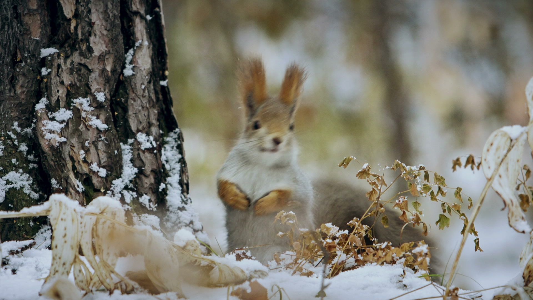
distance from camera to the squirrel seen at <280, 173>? 0.621 m.
